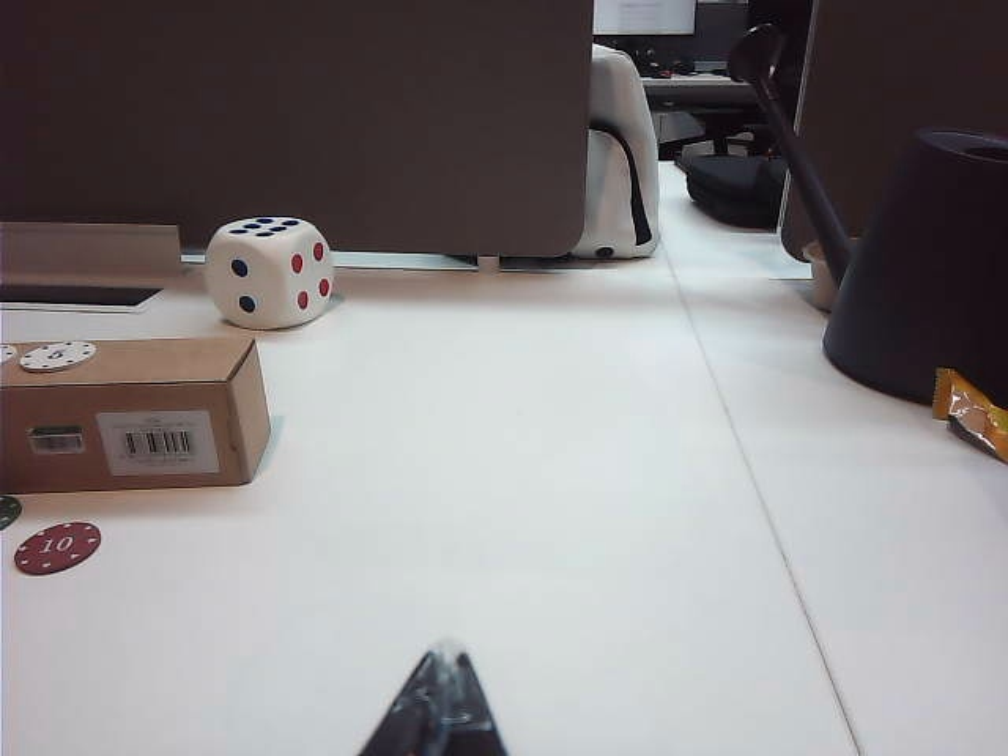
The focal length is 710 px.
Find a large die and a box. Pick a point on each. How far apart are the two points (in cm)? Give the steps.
Large die: pixel (271, 271), depth ≈ 59.6 cm
Box: pixel (126, 408), depth ≈ 39.0 cm
Offset across the image ≈ 10.5 cm
Depth offset = 59.6 - 39.0 = 20.6 cm
Straight-line distance = √(offset across the image² + depth offset²) = √(10.5² + 20.6²) = 23.1 cm
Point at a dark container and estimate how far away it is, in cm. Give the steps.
Position in the image: (931, 268)
Edges: (915, 140), (915, 402)
Span in the image = 402 - 140 = 262 px
True span ≈ 18.0 cm
Depth = focal length × true span / span in the image = 710 × 18.0 / 262 = 48.8 cm
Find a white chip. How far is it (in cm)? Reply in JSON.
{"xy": [59, 358], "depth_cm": 40.8}
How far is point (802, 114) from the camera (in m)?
0.66
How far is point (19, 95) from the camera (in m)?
0.71
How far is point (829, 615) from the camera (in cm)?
32.5
